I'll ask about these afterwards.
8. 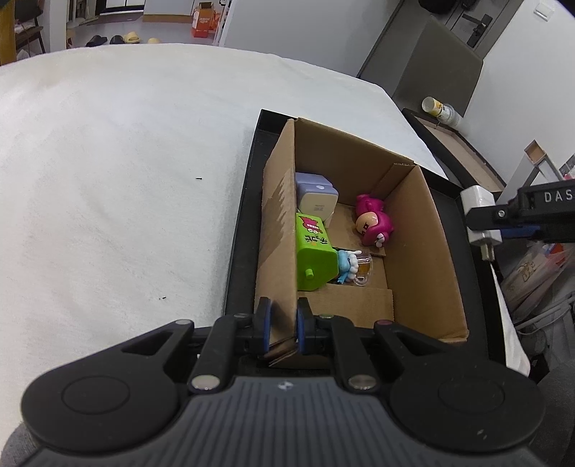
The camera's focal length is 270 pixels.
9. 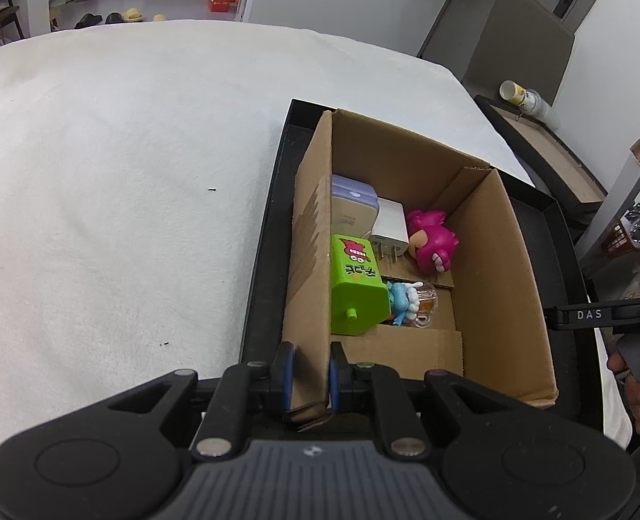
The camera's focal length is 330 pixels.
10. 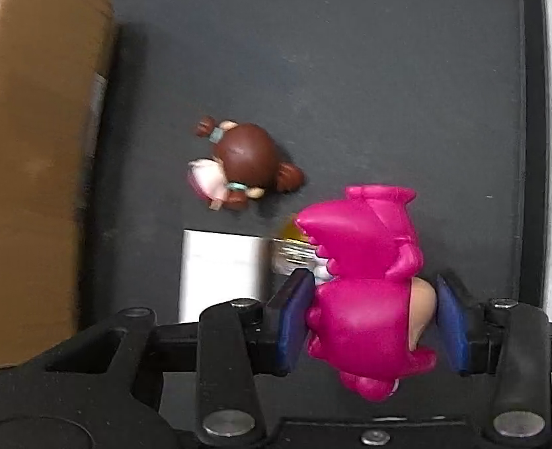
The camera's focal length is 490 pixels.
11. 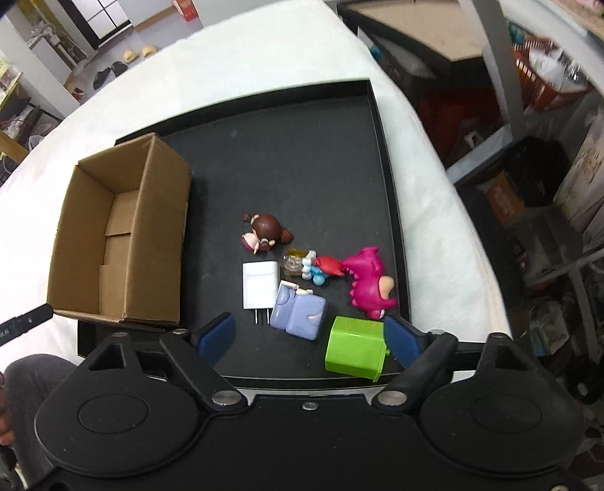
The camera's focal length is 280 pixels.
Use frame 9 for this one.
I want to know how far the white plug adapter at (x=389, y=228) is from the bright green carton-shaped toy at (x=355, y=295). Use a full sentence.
The segment joining the white plug adapter at (x=389, y=228) and the bright green carton-shaped toy at (x=355, y=295) has a length of 9.3 cm.
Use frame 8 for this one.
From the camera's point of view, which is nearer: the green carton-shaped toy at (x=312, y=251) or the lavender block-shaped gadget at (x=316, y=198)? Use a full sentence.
Comparing how far the green carton-shaped toy at (x=312, y=251) and the lavender block-shaped gadget at (x=316, y=198) are from the camera, the nearer is the green carton-shaped toy.
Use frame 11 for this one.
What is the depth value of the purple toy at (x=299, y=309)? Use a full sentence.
The purple toy at (x=299, y=309) lies at roughly 23.9 cm from the camera.
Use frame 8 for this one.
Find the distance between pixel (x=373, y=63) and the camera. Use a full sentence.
Seen from the camera, pixel (x=373, y=63) lies at a depth of 138.3 cm.
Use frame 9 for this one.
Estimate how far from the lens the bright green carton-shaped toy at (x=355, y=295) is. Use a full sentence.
The bright green carton-shaped toy at (x=355, y=295) sits 20.0 cm from the camera.
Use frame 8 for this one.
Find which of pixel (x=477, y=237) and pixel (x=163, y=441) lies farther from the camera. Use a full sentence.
Between pixel (x=163, y=441) and pixel (x=477, y=237), the one that lies farther from the camera is pixel (x=477, y=237).
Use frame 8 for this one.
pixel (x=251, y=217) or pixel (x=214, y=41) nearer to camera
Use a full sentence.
Out of pixel (x=251, y=217) and pixel (x=214, y=41), closest to the camera is pixel (x=251, y=217).
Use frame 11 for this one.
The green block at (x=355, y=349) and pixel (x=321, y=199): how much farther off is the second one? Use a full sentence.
The range offset of pixel (x=321, y=199) beyond the green block at (x=355, y=349) is 9.0 cm.
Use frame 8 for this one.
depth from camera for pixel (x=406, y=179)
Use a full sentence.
Judging by eye, pixel (x=406, y=179) is 28.2 cm from the camera.
